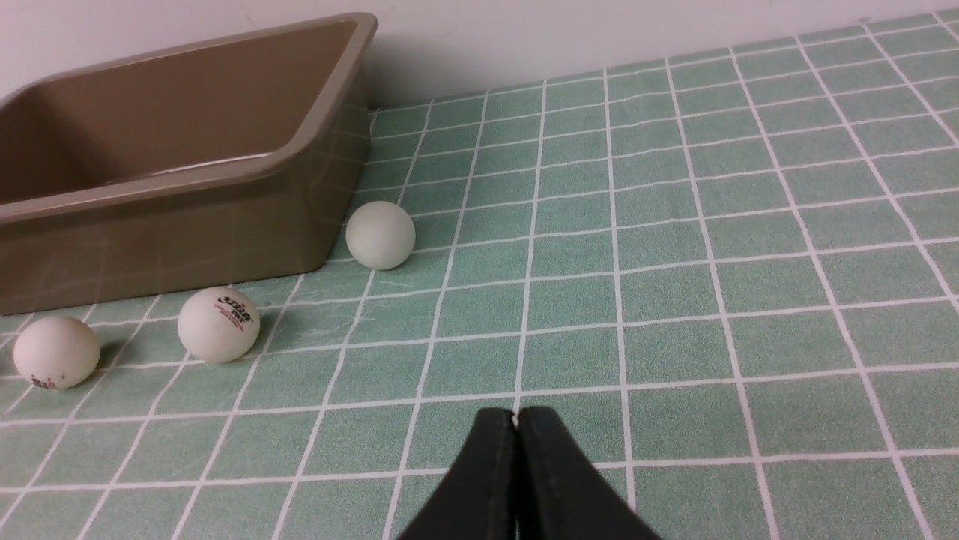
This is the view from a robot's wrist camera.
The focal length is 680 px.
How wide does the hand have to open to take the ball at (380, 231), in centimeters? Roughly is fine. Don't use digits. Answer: four centimetres
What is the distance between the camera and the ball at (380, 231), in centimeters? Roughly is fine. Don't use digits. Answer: thirty-eight centimetres
